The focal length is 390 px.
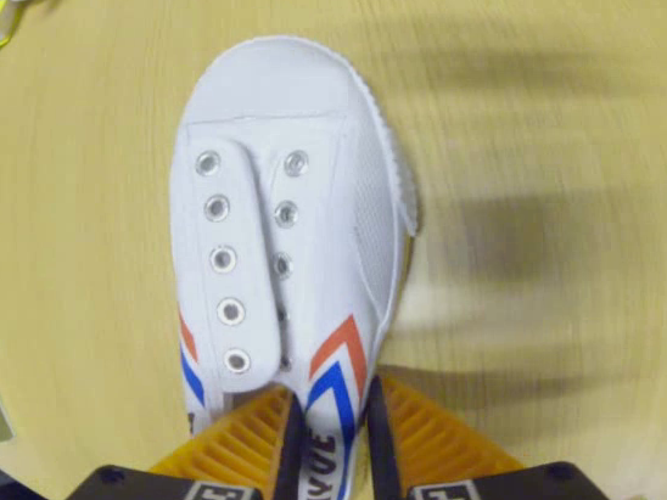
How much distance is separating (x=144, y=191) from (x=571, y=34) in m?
0.227

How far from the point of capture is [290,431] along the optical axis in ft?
0.361

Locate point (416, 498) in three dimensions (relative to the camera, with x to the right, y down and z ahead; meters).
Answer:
(0.018, 0.063, 0.067)

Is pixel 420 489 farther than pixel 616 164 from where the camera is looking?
No

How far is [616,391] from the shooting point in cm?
11.5

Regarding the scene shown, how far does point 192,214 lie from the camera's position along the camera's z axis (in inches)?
4.91

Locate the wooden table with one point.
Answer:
(584, 79)

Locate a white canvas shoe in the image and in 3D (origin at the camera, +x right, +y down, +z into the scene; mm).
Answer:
(284,225), at (-16, -9, 124)

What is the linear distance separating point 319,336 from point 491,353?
6.5 cm

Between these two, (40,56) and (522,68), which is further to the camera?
(40,56)

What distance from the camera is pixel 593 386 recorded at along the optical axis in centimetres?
11.8

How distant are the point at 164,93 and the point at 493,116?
0.165 meters

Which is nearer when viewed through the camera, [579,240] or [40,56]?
[579,240]

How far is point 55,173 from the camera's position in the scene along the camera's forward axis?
0.202 metres

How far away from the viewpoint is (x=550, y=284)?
128 millimetres

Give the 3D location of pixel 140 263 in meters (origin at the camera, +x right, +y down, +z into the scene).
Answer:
(-0.094, 0.009, 0.176)

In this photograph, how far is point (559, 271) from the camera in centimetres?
12.8

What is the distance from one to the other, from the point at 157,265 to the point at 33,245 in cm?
12.1

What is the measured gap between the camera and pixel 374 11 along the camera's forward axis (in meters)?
0.154
